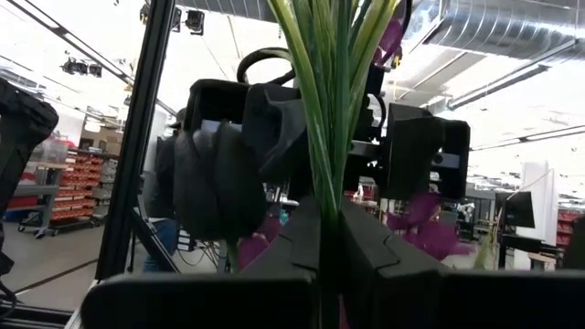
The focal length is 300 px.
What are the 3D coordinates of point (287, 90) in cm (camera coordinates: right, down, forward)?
(-0.2, -4.3, 17.4)

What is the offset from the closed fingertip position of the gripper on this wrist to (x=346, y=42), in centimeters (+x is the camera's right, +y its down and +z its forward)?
(0.8, -5.9, -1.1)

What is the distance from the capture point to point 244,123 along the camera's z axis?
0.182 metres

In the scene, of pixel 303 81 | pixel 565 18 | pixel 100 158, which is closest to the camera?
pixel 303 81

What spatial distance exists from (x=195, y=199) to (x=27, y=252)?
4071 millimetres

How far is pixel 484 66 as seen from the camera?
3.752 m

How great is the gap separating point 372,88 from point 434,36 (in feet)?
9.527

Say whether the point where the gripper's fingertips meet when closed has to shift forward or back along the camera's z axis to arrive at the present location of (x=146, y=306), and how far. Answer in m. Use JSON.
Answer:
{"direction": "back", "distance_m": 0.075}

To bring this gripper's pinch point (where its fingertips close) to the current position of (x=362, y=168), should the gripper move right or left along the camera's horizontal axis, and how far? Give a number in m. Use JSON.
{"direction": "right", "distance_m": 0.037}

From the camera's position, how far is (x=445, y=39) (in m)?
2.653

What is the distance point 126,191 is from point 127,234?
0.249 feet

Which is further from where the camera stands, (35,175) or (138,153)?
(35,175)

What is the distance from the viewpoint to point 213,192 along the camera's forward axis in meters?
0.169

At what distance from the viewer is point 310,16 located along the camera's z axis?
9.8cm

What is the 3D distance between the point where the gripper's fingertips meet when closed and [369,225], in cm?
3.1

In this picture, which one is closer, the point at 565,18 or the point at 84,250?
the point at 565,18

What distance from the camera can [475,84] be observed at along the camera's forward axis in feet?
13.686

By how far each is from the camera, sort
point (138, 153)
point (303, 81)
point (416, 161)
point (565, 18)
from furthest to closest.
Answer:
point (565, 18), point (138, 153), point (416, 161), point (303, 81)

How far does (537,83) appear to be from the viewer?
11.790 feet

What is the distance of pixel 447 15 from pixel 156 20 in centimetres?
263.2

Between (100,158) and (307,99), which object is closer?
(307,99)

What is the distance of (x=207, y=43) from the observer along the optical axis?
13.618 feet

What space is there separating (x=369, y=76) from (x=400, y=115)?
0.047 meters

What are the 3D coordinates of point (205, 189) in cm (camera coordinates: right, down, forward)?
(-5.0, 1.6, 17.0)

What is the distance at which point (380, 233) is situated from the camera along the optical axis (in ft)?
0.245

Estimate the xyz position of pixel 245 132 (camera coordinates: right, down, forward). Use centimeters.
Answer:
(-2.8, -1.9, 18.1)

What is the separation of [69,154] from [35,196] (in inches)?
30.87
